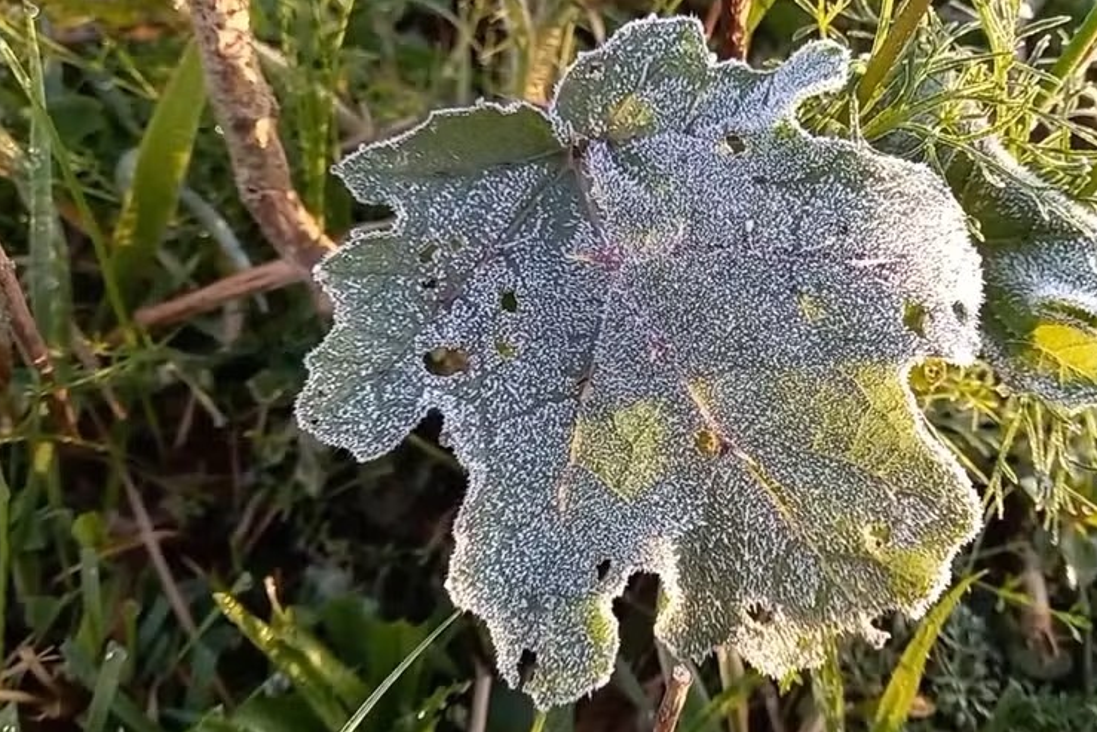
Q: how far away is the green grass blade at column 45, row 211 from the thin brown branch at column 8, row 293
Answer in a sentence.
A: My estimate is 2.5 cm.
